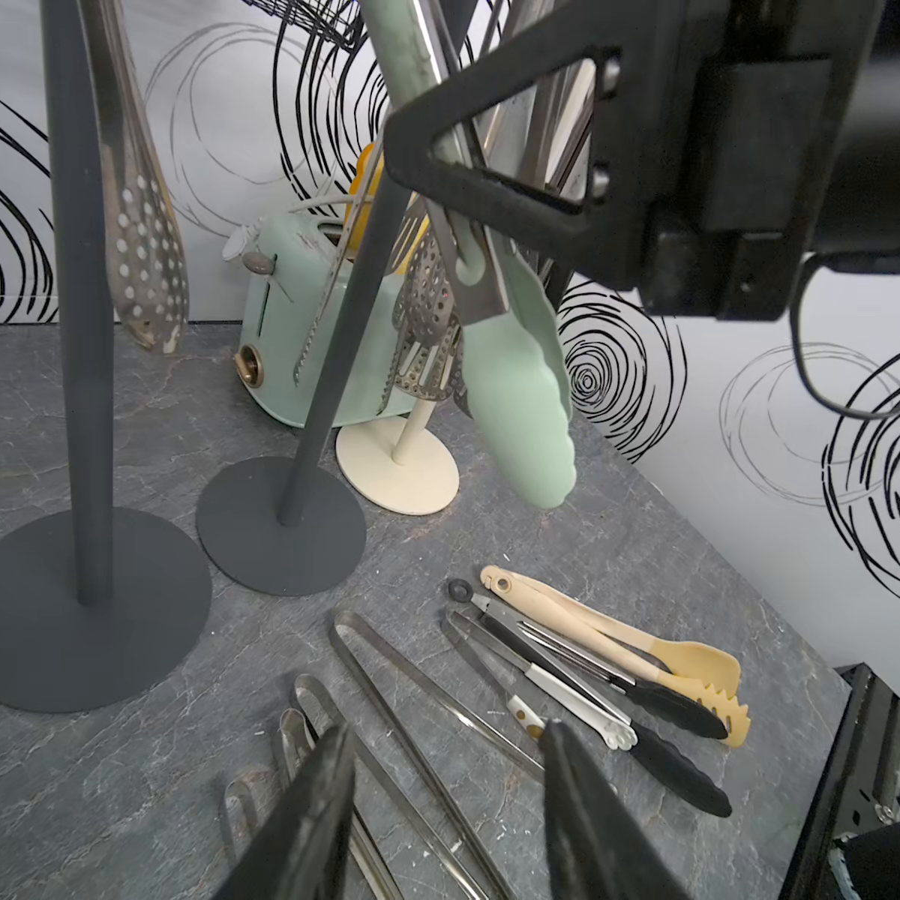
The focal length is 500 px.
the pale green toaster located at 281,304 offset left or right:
Left 0.140 metres.
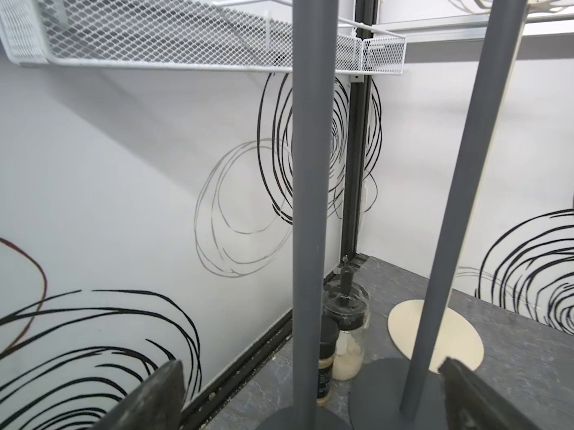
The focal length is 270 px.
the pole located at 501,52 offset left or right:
Right 0.122 metres.
